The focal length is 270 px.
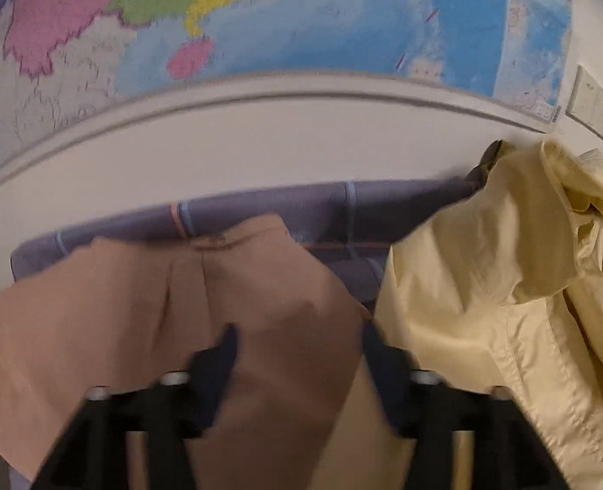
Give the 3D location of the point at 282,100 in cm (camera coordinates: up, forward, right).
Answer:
(10.4, 17.4, -1.3)

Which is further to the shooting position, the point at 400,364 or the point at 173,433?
the point at 400,364

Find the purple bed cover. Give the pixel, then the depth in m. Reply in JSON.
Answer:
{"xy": [333, 207], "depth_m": 0.251}

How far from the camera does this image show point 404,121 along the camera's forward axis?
0.632ft

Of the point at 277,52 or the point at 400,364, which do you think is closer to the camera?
the point at 400,364

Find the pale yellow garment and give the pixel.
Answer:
[494, 290]

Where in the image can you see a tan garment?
[124, 307]

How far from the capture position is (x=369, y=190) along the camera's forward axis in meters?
0.242

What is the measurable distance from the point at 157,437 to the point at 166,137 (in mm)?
198

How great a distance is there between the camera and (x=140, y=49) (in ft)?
0.410

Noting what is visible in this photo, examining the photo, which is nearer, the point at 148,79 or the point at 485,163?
the point at 148,79

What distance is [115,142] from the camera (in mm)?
170

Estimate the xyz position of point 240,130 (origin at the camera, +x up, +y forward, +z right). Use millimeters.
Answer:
(87, 187, -45)

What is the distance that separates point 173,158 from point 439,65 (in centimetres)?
22.5

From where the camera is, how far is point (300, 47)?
145 millimetres

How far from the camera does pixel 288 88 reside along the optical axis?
6.58 inches

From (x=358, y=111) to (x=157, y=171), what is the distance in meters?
0.170

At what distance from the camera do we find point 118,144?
0.172 m

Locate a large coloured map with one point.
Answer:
(298, 16)

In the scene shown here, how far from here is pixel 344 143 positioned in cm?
20.5
